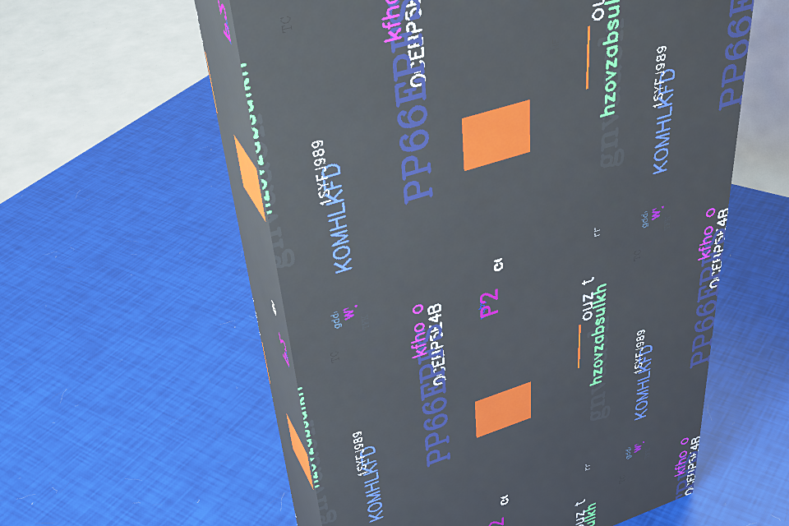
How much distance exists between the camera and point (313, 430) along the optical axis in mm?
393

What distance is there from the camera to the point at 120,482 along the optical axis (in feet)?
1.810

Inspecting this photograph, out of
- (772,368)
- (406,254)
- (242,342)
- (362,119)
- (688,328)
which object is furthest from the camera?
(242,342)

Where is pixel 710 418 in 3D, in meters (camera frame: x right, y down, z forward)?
(0.164, 0.081, 0.556)

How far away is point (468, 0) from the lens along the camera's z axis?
12.80 inches

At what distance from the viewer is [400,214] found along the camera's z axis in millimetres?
357

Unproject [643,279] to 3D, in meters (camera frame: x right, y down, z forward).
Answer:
(0.099, 0.007, 0.422)

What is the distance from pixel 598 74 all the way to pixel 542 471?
0.183 metres

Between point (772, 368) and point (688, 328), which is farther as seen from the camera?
point (772, 368)

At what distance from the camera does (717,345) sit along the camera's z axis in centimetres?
60.1

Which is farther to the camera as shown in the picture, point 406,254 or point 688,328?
point 688,328

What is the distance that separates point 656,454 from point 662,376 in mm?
49

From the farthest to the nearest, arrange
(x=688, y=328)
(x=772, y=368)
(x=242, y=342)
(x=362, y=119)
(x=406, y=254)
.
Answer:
(x=242, y=342)
(x=772, y=368)
(x=688, y=328)
(x=406, y=254)
(x=362, y=119)

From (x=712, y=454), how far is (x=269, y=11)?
1.139ft

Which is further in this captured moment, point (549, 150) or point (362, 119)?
point (549, 150)

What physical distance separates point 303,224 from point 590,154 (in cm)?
10.7

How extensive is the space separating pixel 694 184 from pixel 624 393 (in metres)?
0.100

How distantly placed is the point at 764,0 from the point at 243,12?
0.501 m

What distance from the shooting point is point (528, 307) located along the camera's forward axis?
15.93 inches

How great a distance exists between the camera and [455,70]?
0.336 m

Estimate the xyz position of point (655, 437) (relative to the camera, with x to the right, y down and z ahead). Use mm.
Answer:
(117, 78, 480)

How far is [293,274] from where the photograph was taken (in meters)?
0.353

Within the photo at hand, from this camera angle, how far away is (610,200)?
393 mm
